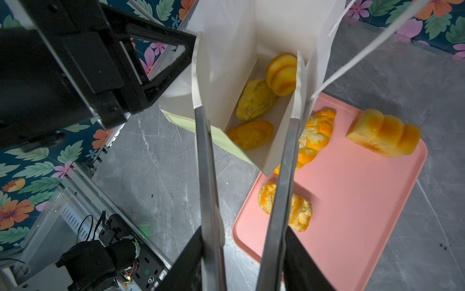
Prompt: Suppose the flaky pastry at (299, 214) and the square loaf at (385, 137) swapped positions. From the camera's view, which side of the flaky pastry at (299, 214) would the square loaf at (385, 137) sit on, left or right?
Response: Left.

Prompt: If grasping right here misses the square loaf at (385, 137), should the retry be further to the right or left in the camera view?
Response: Right.

